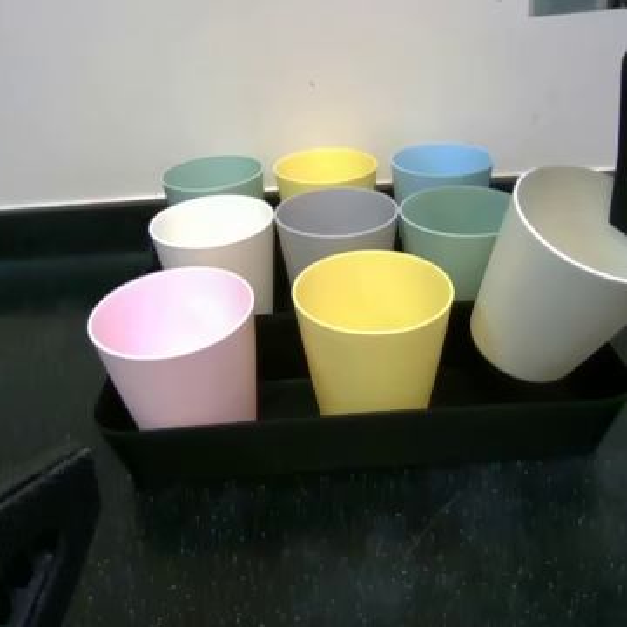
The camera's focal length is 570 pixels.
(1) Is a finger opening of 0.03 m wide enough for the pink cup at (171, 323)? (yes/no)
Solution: No.
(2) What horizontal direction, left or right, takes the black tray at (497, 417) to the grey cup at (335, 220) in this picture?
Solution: left
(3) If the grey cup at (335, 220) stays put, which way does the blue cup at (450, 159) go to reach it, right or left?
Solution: left
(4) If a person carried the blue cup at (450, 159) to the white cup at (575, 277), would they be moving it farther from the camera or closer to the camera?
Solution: closer
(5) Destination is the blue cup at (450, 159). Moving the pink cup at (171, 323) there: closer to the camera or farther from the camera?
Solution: farther
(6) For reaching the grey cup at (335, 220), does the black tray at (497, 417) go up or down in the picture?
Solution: up
